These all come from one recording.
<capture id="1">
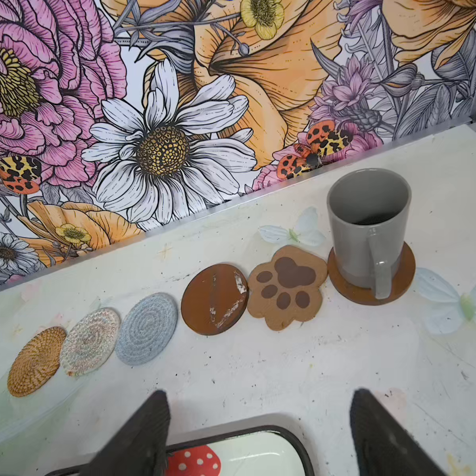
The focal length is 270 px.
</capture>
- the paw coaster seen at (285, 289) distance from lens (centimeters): 38.2
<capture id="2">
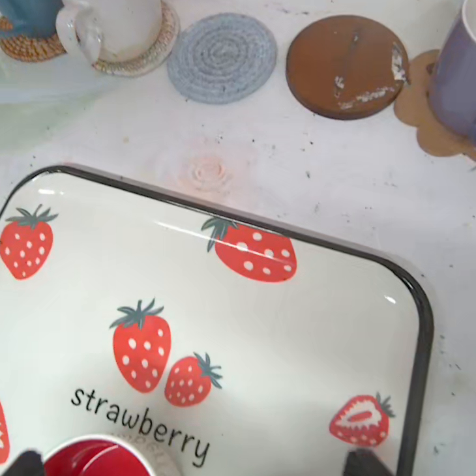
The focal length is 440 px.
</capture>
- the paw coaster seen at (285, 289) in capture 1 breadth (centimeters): 11.0
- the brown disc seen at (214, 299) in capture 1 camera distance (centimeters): 40.5
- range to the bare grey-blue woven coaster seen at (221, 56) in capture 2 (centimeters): 43.9
